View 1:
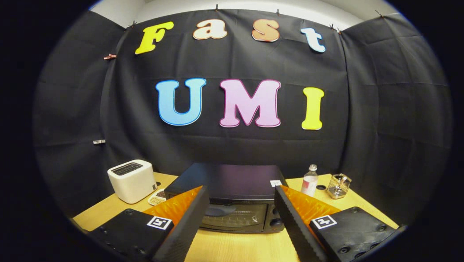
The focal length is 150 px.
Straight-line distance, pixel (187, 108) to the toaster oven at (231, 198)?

0.661 m

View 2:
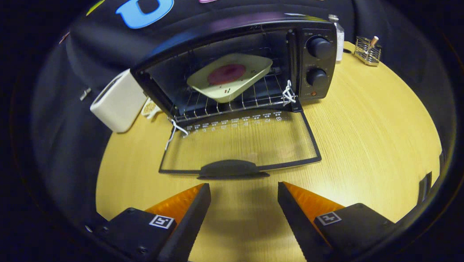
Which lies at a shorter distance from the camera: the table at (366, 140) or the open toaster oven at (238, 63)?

the table

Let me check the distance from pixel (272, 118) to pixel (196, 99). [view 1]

0.462 m

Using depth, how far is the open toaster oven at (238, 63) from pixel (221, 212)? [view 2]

0.331 m

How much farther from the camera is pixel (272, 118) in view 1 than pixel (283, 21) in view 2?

0.708 m

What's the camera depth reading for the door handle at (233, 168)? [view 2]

0.201 m

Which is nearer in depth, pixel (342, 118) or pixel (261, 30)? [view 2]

pixel (261, 30)

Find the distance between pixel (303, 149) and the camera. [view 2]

0.222 m

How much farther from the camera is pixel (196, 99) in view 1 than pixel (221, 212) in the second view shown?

0.609 m

